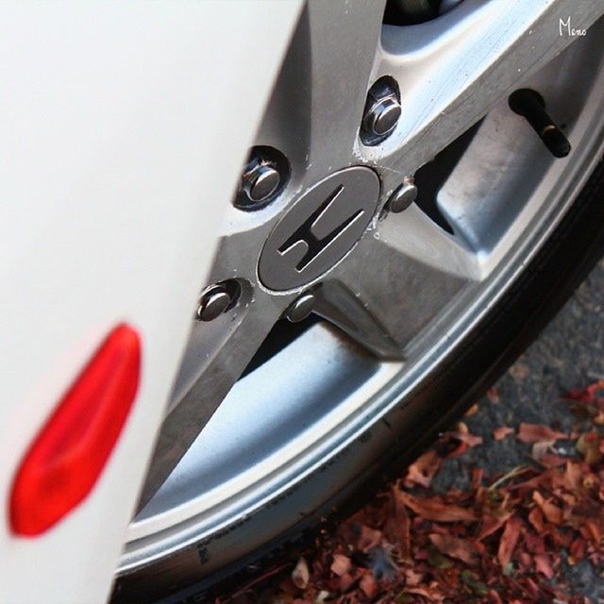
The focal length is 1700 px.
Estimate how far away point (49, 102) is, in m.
0.530
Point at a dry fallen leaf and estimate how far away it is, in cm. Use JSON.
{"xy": [436, 509], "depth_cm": 99.1}
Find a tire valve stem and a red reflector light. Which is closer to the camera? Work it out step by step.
Tire valve stem: pixel (540, 120), depth: about 85.5 cm
Red reflector light: pixel (76, 436), depth: about 53.2 cm
Depths: 53.2 < 85.5
Closer to the camera: red reflector light
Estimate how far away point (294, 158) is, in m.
0.708
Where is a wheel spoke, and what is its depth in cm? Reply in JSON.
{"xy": [209, 377], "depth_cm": 75.3}
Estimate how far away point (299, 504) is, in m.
0.879
